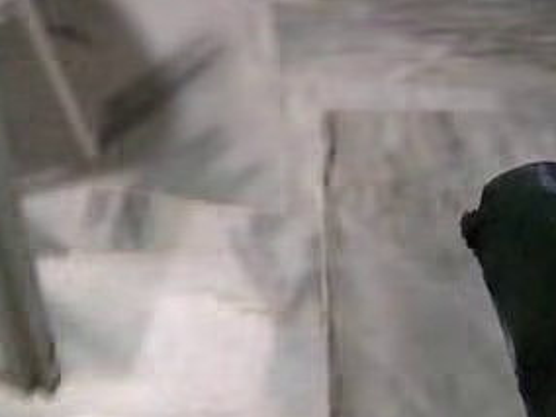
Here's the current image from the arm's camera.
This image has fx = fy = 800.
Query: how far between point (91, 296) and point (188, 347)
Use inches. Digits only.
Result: 6.1
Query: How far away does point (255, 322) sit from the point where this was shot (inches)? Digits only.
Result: 42.0
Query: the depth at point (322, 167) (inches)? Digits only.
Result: 50.5
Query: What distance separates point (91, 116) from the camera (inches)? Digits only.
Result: 51.6
